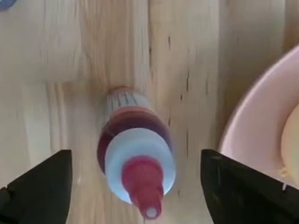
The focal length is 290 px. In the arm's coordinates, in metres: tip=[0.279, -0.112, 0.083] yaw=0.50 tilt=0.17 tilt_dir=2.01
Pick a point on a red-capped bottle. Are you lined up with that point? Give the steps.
Red-capped bottle: pixel (134, 151)
Where the gripper would land: (139, 160)
Error right in the picture ≈ -0.002 m
Error up in the picture ≈ 0.005 m
Picture right, in the arm's axes = (cos(yaw), sin(yaw)) = (cos(0.50), sin(0.50)) = (0.878, 0.479)
Picture up, in the arm's axes = (-sin(yaw), cos(yaw)) = (-0.479, 0.878)
Move = error right * picture right + error up * picture up = -0.002 * (0.878, 0.479) + 0.005 * (-0.479, 0.878) = (-0.004, 0.003) m
Goal = tip + move = (0.279, -0.112) + (-0.004, 0.003) = (0.275, -0.109) m
Length of the move = sqrt((-0.004)^2 + 0.003^2) = 0.005 m
Lined up (within 0.02 m)? 0.005 < 0.02, so yes
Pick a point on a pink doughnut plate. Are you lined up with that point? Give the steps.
Pink doughnut plate: pixel (268, 110)
Where the gripper would land: (139, 160)
Error right in the picture ≈ 0.093 m
Error up in the picture ≈ 0.003 m
Picture right, in the arm's axes = (cos(yaw), sin(yaw)) = (cos(0.50), sin(0.50)) = (0.878, 0.479)
Picture up, in the arm's axes = (-sin(yaw), cos(yaw)) = (-0.479, 0.878)
Move = error right * picture right + error up * picture up = 0.093 * (0.878, 0.479) + 0.003 * (-0.479, 0.878) = (0.080, 0.047) m
Goal = tip + move = (0.279, -0.112) + (0.080, 0.047) = (0.359, -0.065) m
Length of the move = sqrt(0.080^2 + 0.047^2) = 0.093 m
Lined up (within 0.02 m)? 0.093 >= 0.02, so no
